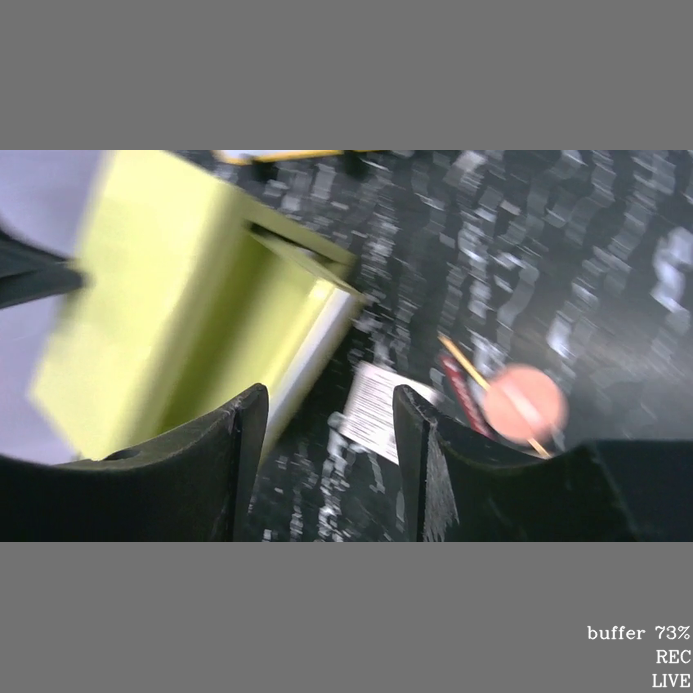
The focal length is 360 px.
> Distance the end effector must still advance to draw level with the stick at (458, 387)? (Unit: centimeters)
9.5 cm
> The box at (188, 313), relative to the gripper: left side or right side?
left
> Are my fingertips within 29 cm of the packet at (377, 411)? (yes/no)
yes
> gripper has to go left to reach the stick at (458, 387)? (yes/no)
no
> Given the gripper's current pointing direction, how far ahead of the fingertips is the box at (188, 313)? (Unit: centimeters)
12.5 cm
